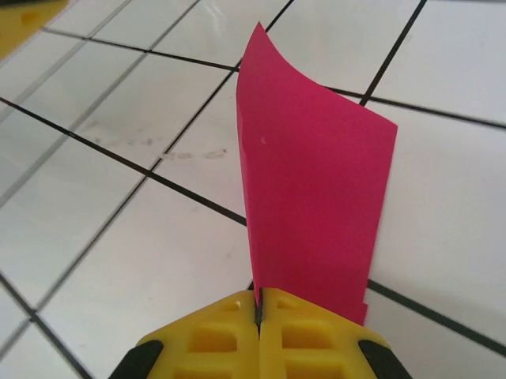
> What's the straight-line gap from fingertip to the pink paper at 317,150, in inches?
4
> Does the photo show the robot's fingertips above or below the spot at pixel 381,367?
above
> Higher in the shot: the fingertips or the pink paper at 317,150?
the pink paper at 317,150
